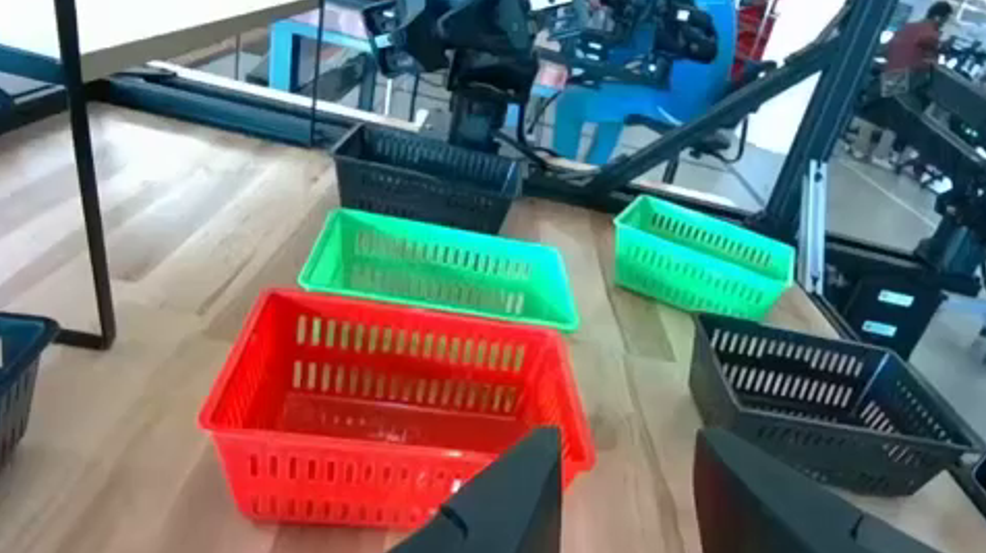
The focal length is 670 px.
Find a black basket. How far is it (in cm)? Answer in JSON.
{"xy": [825, 398], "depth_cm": 48.8}
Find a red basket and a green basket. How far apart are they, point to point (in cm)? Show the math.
Red basket: at (373, 396), depth ~ 36.9 cm
Green basket: at (388, 257), depth ~ 48.0 cm
Offset across the image ~ 9.4 cm
Depth offset = 48.0 - 36.9 = 11.1 cm
Straight-line distance = sqrt(offset across the image**2 + depth offset**2) = sqrt(9.4**2 + 11.1**2) = 14.5 cm
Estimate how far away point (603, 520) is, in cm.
34.1
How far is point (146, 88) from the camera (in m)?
0.69
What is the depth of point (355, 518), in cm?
28.7
